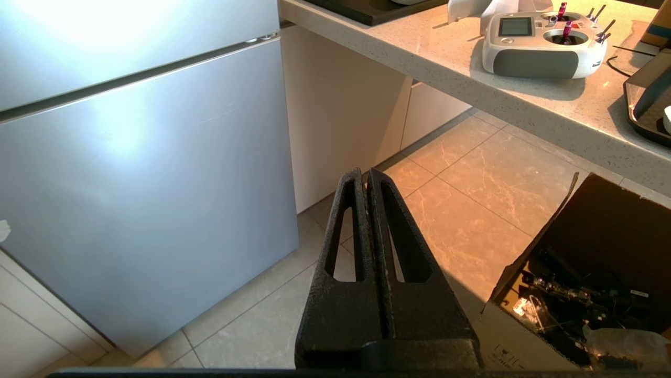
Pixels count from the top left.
Which of point (459, 218) and the open cardboard box at (592, 273) is at the front, depth-wise?
Answer: the open cardboard box at (592, 273)
For this image, determine the depth of the tiled floor at (471, 210). Roughly is fine.
Answer: approximately 141 centimetres
What's the distance from my viewpoint to point (430, 216)? Roughly is fine.
Answer: approximately 139 centimetres
Is the distance from the camera to point (279, 326) smaller than the distance from the camera to point (71, 181)? Yes or no?
Answer: no
